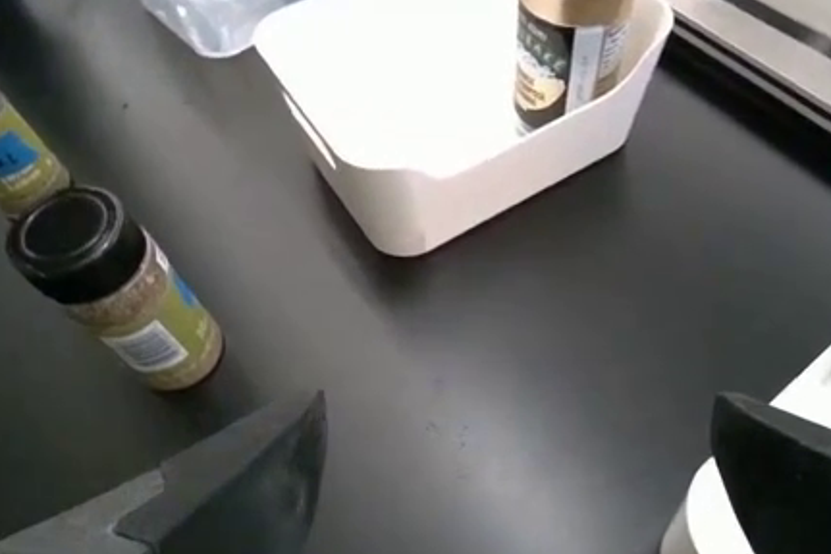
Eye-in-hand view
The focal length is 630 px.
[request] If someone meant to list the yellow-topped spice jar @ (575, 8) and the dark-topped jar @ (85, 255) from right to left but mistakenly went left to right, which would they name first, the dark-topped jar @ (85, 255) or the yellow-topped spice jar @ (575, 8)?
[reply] the dark-topped jar
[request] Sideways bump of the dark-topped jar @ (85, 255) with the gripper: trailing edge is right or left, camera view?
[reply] right
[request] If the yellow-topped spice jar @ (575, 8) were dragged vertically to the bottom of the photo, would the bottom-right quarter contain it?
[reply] yes
